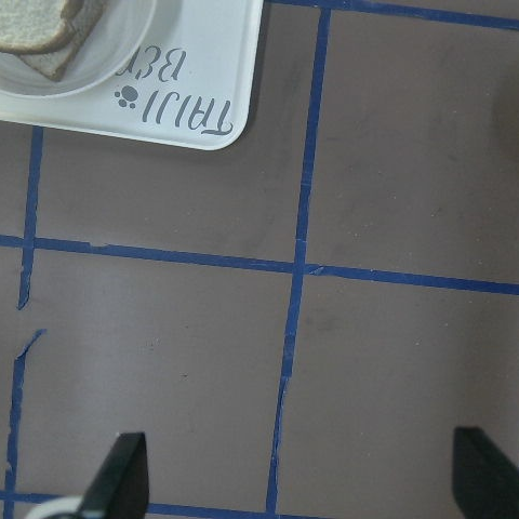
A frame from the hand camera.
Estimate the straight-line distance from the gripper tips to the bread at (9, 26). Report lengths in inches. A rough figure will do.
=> Approx. 16 in.
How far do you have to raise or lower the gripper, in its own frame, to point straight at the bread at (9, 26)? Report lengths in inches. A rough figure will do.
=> 9 in up.
